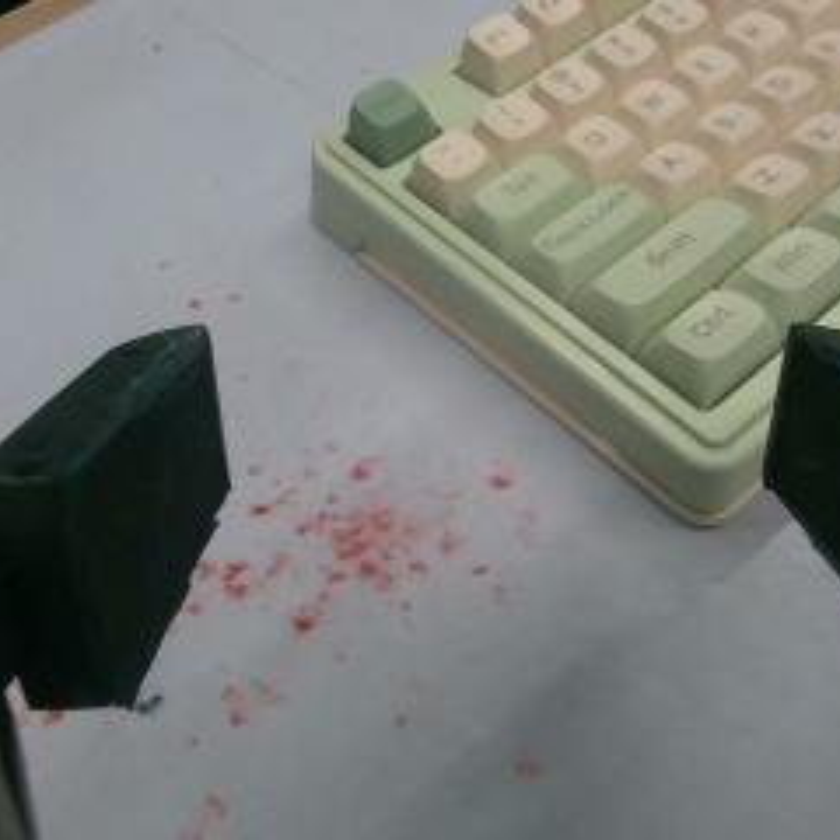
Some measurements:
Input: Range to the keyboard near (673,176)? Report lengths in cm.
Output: About 16.7 centimetres.
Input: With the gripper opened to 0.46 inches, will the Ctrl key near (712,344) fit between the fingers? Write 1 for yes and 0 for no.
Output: 0
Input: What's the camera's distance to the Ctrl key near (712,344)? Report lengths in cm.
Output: About 14.1 centimetres.
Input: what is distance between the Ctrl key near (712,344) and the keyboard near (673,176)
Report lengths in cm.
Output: About 4.8 centimetres.
